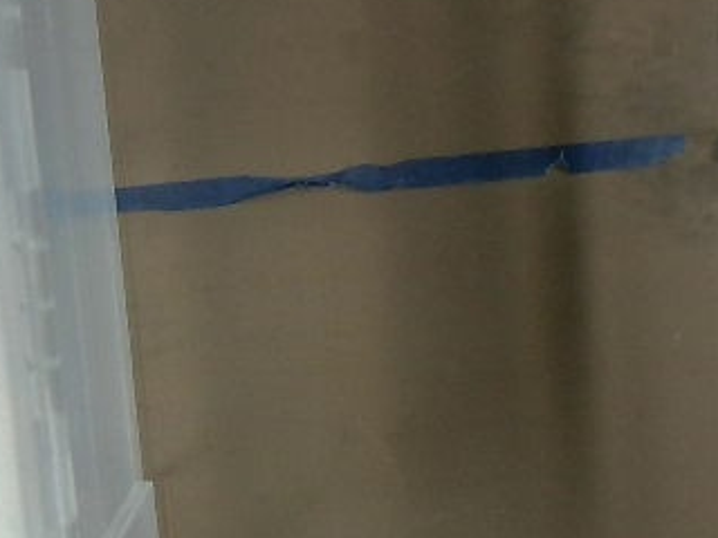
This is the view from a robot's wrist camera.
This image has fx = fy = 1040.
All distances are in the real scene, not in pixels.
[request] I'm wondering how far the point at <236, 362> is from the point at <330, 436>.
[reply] Approx. 4.3 centimeters
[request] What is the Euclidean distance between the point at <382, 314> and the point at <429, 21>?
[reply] Approx. 10.2 centimeters
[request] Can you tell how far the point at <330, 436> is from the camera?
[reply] Approx. 37.1 centimeters
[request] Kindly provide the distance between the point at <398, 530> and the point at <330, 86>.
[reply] Approx. 16.0 centimeters
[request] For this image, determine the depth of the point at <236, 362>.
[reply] Approx. 36.9 centimeters
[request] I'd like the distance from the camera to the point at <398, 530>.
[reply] Approx. 37.6 centimeters
